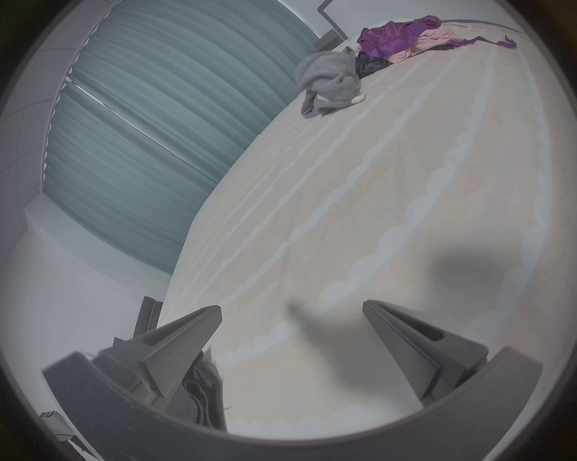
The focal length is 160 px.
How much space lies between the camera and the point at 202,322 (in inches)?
2.69

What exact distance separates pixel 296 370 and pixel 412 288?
0.313 ft

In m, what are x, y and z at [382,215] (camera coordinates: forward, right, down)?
(0.104, 0.070, -0.012)

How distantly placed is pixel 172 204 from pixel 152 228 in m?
0.47

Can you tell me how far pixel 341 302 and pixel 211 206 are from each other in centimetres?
79.6

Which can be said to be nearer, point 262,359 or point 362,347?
point 362,347

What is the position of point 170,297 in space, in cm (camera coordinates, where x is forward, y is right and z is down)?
(52.3, -48.7, 27.4)

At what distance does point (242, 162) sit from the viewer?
74.7cm

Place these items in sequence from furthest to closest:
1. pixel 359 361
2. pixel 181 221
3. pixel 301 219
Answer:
pixel 181 221
pixel 301 219
pixel 359 361

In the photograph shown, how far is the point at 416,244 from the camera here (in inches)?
3.09

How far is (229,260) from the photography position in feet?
0.82

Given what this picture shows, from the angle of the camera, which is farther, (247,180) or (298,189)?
(247,180)

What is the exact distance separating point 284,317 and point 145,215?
6.825 ft

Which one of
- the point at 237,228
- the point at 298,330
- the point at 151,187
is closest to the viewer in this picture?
the point at 298,330

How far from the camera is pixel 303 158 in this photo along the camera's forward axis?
0.800ft

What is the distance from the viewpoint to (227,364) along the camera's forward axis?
0.14 metres

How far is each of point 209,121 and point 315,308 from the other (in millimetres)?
1563

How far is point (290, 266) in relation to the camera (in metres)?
0.15

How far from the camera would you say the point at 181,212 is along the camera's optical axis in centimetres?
150.9

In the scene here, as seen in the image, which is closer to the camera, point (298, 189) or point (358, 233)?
point (358, 233)

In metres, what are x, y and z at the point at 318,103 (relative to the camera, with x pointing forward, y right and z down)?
(0.268, 0.064, -0.268)

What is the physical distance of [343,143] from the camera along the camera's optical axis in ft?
0.61

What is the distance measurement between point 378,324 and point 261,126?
1.55 metres
